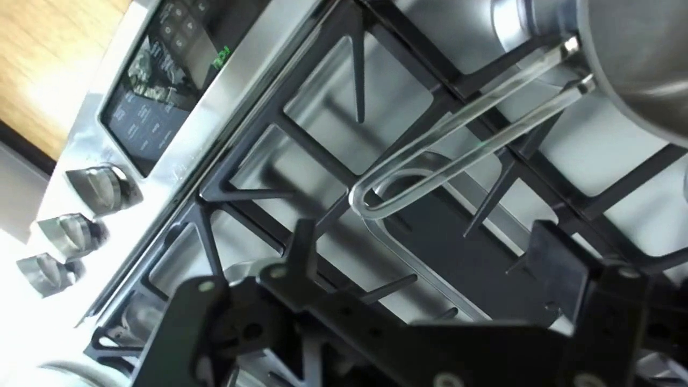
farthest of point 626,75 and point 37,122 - point 37,122
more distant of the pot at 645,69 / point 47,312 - point 47,312
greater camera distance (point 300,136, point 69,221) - point 69,221
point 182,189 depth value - 37 centimeters
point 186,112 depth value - 35 centimeters
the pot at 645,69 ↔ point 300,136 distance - 24 centimeters
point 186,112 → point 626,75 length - 34 centimeters
